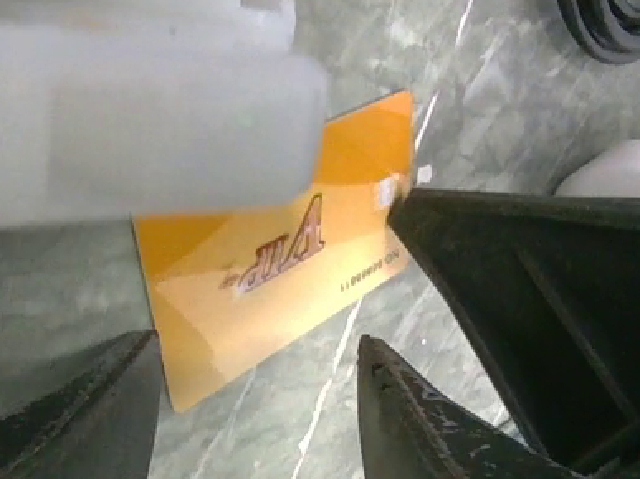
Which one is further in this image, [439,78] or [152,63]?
[439,78]

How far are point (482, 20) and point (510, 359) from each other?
9.4cm

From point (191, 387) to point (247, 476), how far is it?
4.1 centimetres

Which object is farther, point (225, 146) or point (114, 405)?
point (114, 405)

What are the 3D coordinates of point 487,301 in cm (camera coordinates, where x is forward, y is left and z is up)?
(17.6, -4.1, -1.5)

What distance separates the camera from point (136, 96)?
0.037 metres

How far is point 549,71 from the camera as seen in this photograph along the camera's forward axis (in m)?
0.238

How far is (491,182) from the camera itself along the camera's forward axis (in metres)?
0.235

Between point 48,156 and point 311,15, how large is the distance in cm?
12.8

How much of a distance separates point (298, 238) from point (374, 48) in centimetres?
4.9

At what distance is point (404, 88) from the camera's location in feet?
0.609

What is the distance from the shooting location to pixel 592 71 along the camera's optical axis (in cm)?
26.1

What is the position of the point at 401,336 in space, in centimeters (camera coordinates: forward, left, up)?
(22.5, -2.5, -3.0)

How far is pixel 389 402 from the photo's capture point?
4.13 inches

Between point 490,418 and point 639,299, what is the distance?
159mm

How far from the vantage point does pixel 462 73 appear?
0.202 meters

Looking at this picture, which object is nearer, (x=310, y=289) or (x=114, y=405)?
(x=114, y=405)

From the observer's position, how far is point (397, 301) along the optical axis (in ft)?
0.711

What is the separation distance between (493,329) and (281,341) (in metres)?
0.052

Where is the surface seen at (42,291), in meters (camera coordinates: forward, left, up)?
(0.127, 0.051, -0.010)

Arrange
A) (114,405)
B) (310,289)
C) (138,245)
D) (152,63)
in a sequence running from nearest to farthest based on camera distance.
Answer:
(152,63)
(114,405)
(138,245)
(310,289)

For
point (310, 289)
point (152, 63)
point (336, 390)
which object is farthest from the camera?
point (336, 390)

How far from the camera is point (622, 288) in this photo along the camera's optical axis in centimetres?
15.4
